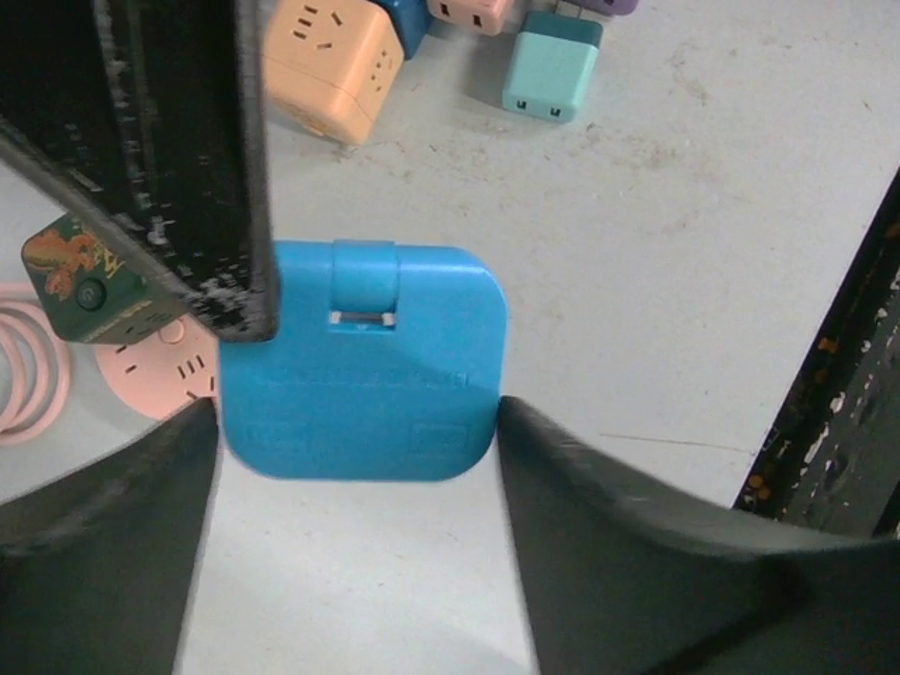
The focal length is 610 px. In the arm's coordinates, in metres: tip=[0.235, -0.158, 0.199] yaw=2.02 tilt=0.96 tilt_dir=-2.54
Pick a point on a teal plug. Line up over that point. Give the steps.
Teal plug: pixel (554, 52)
Going straight down, the gripper lands at: (356, 410)
Error right in the picture: about 0.066 m
Error up in the picture: about 0.170 m
Picture right, in the arm's axes = (cos(yaw), sin(yaw)) = (cos(2.02), sin(2.02)) = (-0.434, 0.901)
Picture up, in the arm's axes = (-sin(yaw), cos(yaw)) = (-0.901, -0.434)
Move = error right * picture right + error up * picture up = 0.066 * (-0.434, 0.901) + 0.170 * (-0.901, -0.434) = (-0.182, -0.014) m
New position = tip + move = (0.235, -0.158) + (-0.182, -0.014) = (0.053, -0.172) m
Length of the move = sqrt((-0.182)^2 + (-0.014)^2) = 0.183 m
Lined up already (within 0.02 m)? 0.183 >= 0.02, so no
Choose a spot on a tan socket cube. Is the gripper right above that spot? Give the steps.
Tan socket cube: pixel (331, 42)
Going straight down, the gripper lands at: (356, 410)
Error right in the picture: about -0.040 m
Error up in the picture: about 0.167 m
Picture right, in the arm's axes = (cos(yaw), sin(yaw)) = (cos(2.02), sin(2.02)) = (-0.434, 0.901)
Picture up, in the arm's axes = (-sin(yaw), cos(yaw)) = (-0.901, -0.434)
Move = error right * picture right + error up * picture up = -0.040 * (-0.434, 0.901) + 0.167 * (-0.901, -0.434) = (-0.133, -0.109) m
New position = tip + move = (0.235, -0.158) + (-0.133, -0.109) = (0.102, -0.267) m
Length of the move = sqrt((-0.133)^2 + (-0.109)^2) = 0.172 m
Lined up (within 0.02 m)? 0.172 >= 0.02, so no
